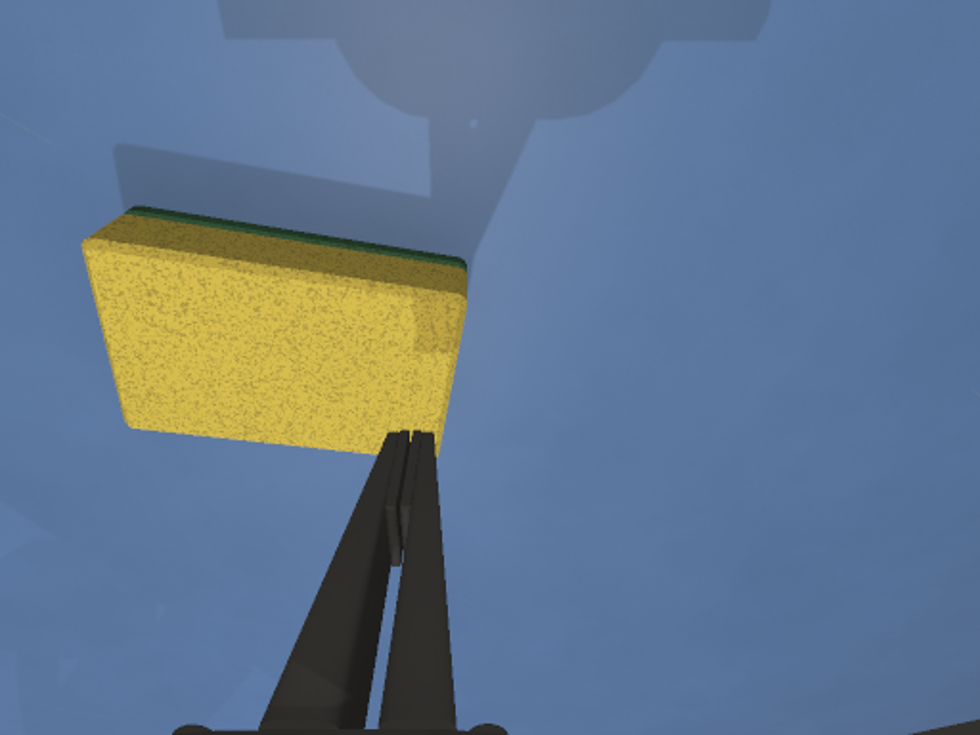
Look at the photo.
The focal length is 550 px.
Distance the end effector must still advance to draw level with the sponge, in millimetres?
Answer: 29
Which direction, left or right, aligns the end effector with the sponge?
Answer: left
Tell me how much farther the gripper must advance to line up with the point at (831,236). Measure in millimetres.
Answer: 59
